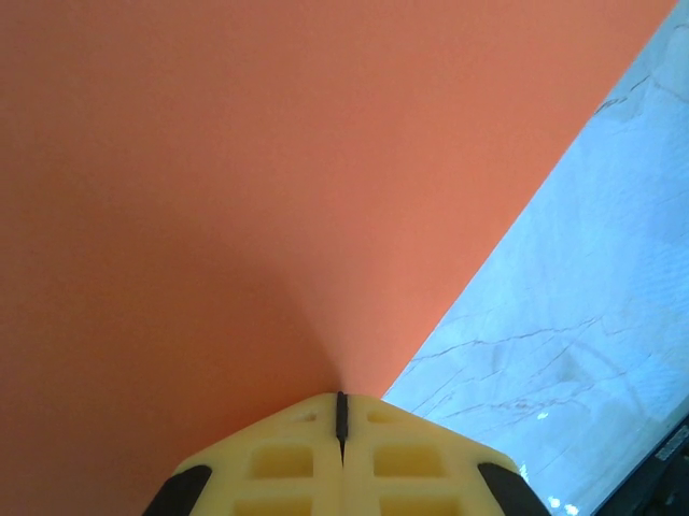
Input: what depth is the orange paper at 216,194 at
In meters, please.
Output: About 0.062 meters.
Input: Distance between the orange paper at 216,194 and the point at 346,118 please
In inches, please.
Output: They're about 1.0 inches apart.
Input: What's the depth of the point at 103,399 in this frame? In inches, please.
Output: I'd estimate 2.5 inches.
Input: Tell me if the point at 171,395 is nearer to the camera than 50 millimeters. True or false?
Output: false
